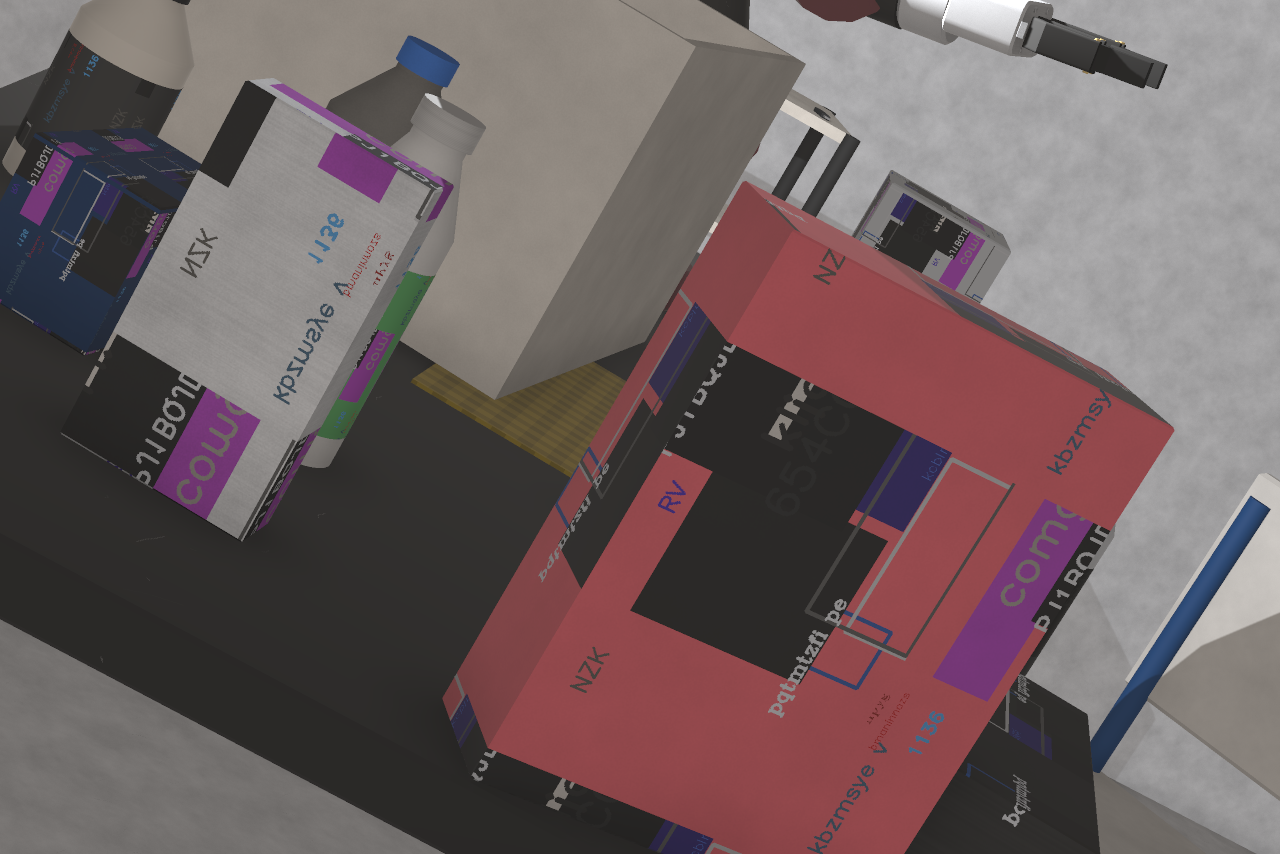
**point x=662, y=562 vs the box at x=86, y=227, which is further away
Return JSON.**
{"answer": "box at x=86, y=227"}

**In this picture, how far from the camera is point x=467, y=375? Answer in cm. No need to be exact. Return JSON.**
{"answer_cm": 137}

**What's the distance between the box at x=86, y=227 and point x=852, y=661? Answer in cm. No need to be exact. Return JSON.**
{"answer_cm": 39}

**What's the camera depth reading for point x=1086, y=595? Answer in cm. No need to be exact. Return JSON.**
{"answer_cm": 469}

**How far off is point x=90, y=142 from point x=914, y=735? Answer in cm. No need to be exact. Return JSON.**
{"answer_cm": 45}

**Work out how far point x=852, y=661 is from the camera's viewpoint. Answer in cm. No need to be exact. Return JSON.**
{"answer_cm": 89}

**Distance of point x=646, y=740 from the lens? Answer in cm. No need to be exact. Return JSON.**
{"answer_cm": 89}

